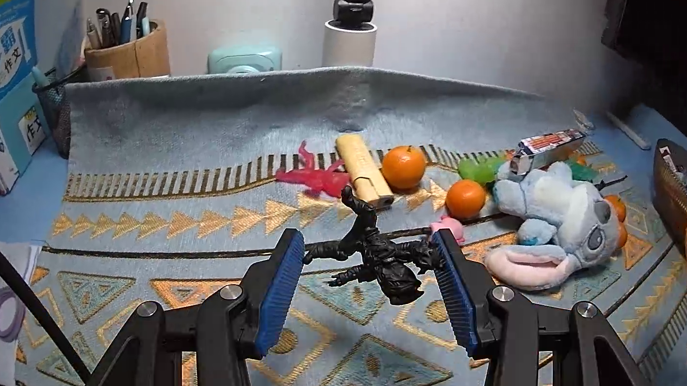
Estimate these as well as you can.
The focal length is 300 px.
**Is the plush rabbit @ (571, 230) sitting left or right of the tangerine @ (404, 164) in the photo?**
right

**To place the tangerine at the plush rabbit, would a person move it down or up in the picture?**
down

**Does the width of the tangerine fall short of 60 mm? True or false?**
True

